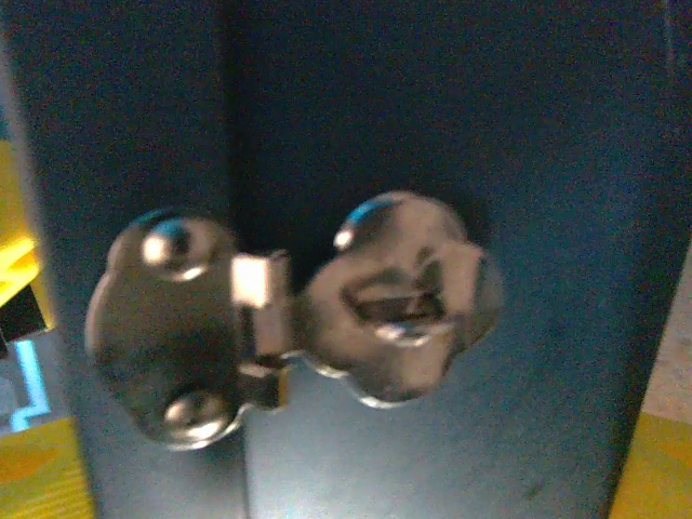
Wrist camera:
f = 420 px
* **farther object (the spot at (26, 304) | the spot at (41, 360)):** the spot at (41, 360)
* **farther object (the spot at (20, 418) | the spot at (668, 389)):** the spot at (20, 418)
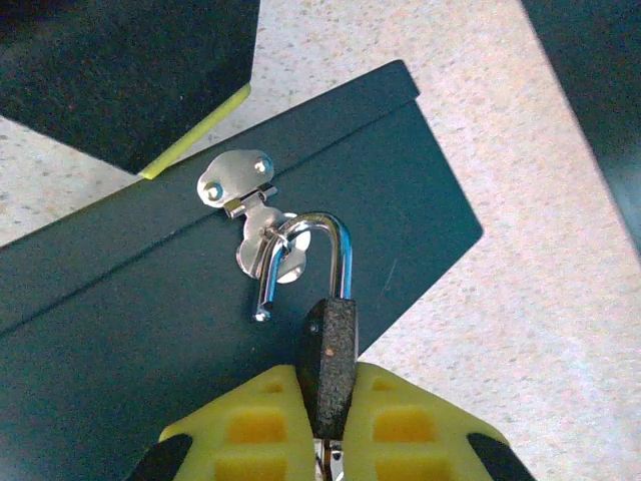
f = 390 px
* **farther object (the spot at (152, 90) | the spot at (529, 359)):** the spot at (529, 359)
* **farther object (the spot at (94, 338) | the spot at (482, 186)):** the spot at (482, 186)
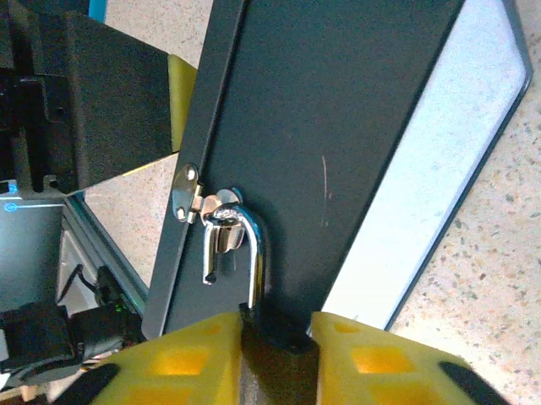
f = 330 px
* **farther object (the spot at (456, 168) | the spot at (293, 39)):** the spot at (456, 168)
* **farther object (the spot at (517, 274) | the spot at (420, 153)):** the spot at (420, 153)
